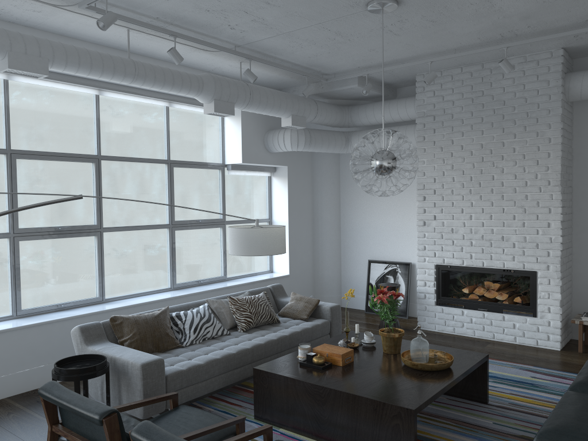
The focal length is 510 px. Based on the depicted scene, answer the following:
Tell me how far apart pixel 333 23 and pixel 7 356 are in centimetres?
407

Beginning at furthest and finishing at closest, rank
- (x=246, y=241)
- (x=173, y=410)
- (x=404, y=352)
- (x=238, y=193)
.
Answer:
(x=238, y=193) → (x=404, y=352) → (x=246, y=241) → (x=173, y=410)

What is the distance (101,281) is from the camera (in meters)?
5.43

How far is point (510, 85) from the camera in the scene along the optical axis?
18.7ft

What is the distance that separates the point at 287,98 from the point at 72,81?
7.86 ft

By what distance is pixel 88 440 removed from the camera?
258 centimetres

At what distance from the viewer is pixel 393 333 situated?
4121 mm

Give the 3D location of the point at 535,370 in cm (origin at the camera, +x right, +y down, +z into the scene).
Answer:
(229, 142, 483)

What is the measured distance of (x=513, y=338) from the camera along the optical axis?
18.9 ft

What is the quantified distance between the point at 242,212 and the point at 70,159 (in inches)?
948

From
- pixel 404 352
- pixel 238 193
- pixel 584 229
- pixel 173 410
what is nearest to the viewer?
pixel 173 410

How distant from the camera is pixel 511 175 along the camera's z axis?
18.7 ft

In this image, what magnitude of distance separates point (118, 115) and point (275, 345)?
796 inches

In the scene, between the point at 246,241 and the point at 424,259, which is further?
the point at 424,259

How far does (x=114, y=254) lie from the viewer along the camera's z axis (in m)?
21.9

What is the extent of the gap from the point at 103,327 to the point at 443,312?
4.00 m

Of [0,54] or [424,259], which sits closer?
[0,54]

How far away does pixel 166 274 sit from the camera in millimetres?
24186

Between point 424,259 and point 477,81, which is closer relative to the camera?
point 477,81

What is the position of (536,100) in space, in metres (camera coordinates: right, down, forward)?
(2.63, -1.30, 5.52)

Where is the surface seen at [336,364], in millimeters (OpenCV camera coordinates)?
(324, 1092, 3851)

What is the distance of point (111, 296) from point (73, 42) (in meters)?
17.5

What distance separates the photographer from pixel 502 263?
581 centimetres
